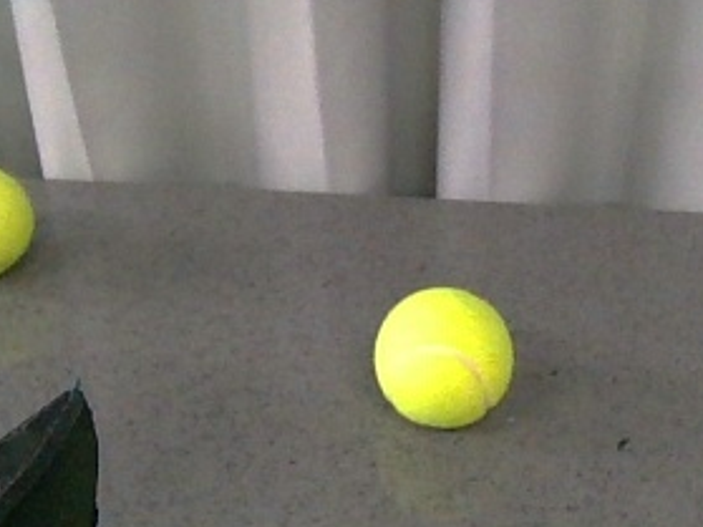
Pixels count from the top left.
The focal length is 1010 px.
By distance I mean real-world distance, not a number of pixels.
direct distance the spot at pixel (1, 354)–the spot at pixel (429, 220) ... 0.27 m
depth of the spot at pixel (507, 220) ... 0.66 m
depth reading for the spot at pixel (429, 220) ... 0.67 m
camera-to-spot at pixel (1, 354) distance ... 0.56 m
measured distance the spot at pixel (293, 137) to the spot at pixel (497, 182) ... 0.14 m
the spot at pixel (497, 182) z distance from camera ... 0.67 m
